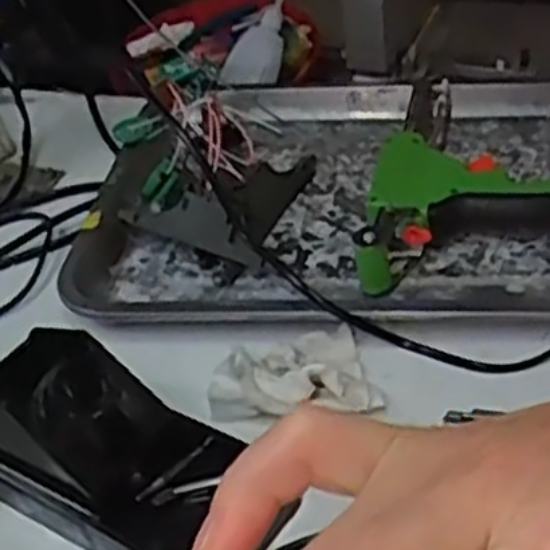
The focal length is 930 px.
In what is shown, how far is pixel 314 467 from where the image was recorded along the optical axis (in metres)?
0.20

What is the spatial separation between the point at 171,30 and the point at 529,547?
2.454ft

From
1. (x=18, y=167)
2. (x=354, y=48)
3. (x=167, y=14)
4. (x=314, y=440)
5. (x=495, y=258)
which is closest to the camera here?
(x=314, y=440)

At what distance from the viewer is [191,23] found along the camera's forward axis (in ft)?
2.75

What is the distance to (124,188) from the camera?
62.7 centimetres

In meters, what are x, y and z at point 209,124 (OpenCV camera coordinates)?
(-0.040, -0.095, 0.606)

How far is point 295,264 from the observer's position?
57.8cm

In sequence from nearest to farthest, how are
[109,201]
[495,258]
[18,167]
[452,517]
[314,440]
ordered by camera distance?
[452,517], [314,440], [495,258], [109,201], [18,167]

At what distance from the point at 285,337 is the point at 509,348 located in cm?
12.3

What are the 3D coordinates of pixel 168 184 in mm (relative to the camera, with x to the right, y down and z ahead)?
(-69, -59, 630)

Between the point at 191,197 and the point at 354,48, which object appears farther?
the point at 354,48

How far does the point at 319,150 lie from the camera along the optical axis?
66.8cm

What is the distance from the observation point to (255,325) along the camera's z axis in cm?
52.2

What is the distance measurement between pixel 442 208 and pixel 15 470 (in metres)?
0.28

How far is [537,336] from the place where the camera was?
1.602ft

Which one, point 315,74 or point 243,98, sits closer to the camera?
point 243,98

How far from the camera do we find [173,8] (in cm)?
86.3

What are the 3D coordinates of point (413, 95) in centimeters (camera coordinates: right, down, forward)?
(9.9, -12.7, 66.0)

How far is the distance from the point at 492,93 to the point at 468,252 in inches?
6.24

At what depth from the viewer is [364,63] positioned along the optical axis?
774 millimetres

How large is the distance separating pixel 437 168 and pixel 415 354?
0.13 m

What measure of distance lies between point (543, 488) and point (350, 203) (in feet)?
1.52

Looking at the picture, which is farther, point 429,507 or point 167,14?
point 167,14
